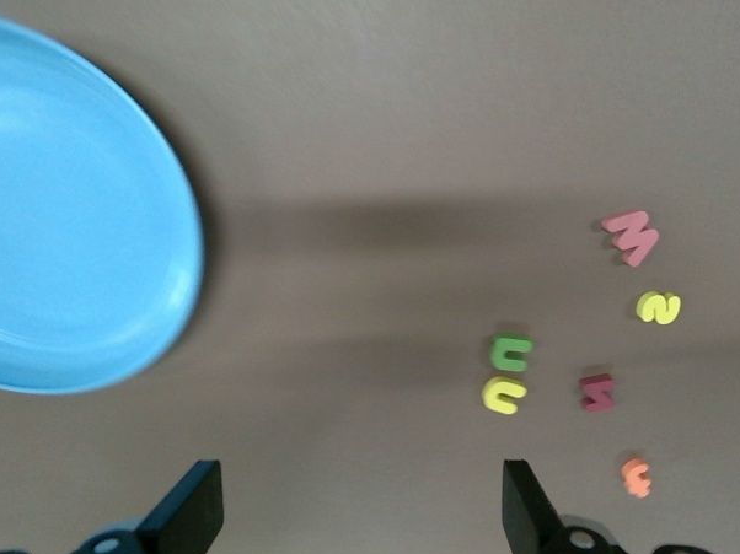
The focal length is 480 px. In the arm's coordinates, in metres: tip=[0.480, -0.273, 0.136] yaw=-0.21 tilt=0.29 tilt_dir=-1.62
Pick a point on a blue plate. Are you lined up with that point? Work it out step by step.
Blue plate: at (98, 224)
Spot straight below the gripper: (364, 305)
Gap right in the picture ≈ -0.147 m
Gap up in the picture ≈ 0.059 m
Picture right, in the arm's axes = (cos(yaw), sin(yaw)) = (cos(-0.21), sin(-0.21)) = (0.978, -0.208)
Picture up, in the arm's axes = (-sin(yaw), cos(yaw)) = (0.208, 0.978)
Move = gap right × picture right + gap up × picture up = -0.147 × (0.978, -0.208) + 0.059 × (0.208, 0.978) = (-0.131, 0.088) m
Target = tip + move = (0.480, -0.273) + (-0.131, 0.088) = (0.349, -0.185) m
Length of the move = √((-0.131)² + 0.088²) = 0.158 m
Lined up (within 0.02 m)? 0.158 ≥ 0.02, so no
